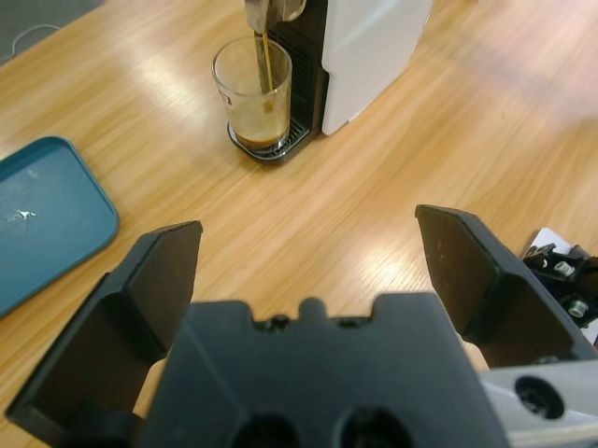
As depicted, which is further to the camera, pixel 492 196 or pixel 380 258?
pixel 492 196

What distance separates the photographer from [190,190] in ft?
1.08

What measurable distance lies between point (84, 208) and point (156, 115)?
0.483 ft

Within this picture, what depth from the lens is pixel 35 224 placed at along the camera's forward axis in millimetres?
300

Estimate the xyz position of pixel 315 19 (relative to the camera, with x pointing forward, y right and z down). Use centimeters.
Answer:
(21.9, 0.8, -17.8)

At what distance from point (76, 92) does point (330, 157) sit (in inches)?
13.78

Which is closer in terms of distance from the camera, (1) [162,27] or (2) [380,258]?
(2) [380,258]

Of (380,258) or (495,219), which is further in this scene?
(495,219)

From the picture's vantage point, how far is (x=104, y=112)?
0.36 m

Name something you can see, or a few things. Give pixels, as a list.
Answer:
- clear glass [253,91]

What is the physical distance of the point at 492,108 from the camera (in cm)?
39.9

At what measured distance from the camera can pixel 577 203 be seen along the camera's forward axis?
0.36 metres

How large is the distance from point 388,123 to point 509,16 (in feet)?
1.17

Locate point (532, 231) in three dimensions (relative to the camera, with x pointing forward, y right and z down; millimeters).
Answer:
(339, 280, -13)

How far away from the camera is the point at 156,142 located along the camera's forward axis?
347 millimetres

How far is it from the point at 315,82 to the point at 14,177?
0.36 m

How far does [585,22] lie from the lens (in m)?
0.49

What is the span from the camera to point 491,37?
0.45 meters
